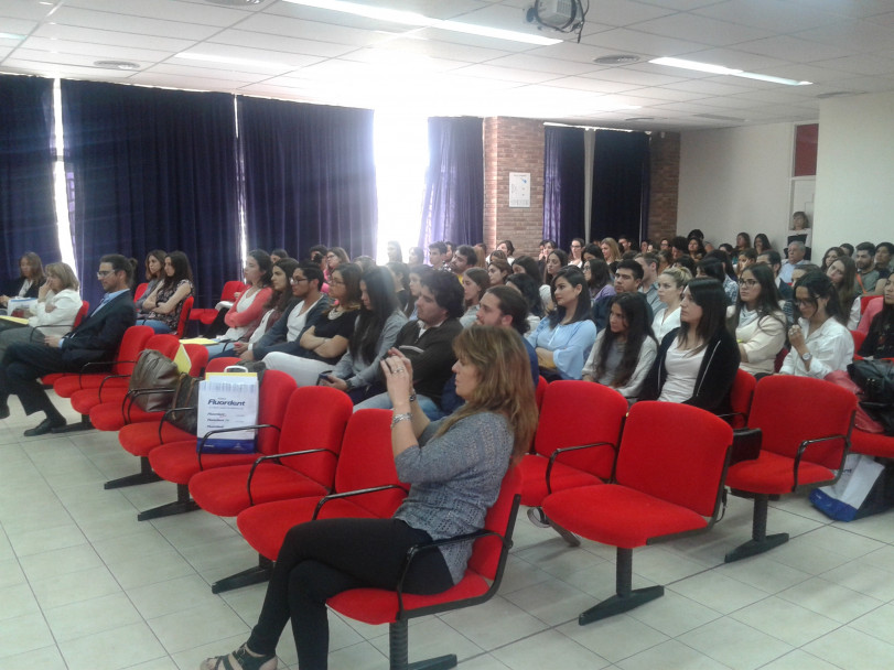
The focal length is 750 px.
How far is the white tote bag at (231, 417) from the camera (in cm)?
345.5
